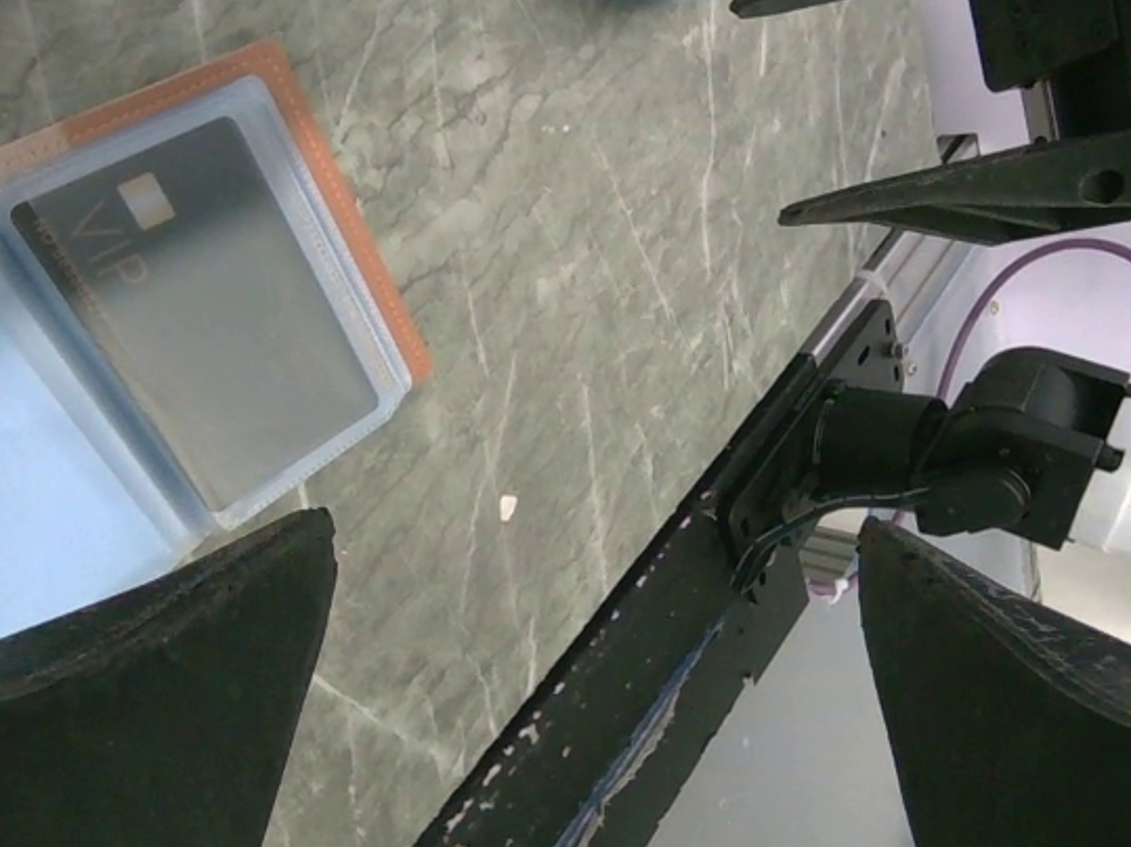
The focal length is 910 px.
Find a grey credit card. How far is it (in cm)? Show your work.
Location: (158, 237)
Edge pixels: (117, 164), (312, 451)
Size in pixels = √((312 - 117)² + (451 - 164)²) = 347 px
Physical size ≈ 8.4 cm
Distance from the camera = focal length × physical size / size in pixels = 910 × 8.4 / 347 = 22.0 cm
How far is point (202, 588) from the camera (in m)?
0.106
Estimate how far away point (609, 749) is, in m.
0.399
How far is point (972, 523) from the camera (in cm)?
42.1
